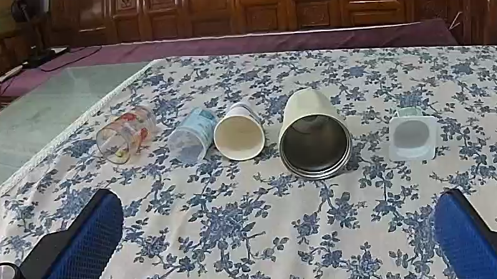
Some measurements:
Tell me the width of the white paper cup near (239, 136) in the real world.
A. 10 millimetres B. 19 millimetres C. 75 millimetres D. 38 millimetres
C. 75 millimetres
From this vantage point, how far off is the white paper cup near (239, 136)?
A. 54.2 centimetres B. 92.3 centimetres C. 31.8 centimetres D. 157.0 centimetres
A. 54.2 centimetres
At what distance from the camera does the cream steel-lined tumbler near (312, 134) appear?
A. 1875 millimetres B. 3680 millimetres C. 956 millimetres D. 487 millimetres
D. 487 millimetres
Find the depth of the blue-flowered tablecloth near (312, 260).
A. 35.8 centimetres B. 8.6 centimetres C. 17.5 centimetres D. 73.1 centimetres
A. 35.8 centimetres
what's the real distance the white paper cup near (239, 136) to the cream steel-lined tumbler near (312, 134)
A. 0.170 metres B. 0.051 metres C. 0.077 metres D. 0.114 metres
D. 0.114 metres
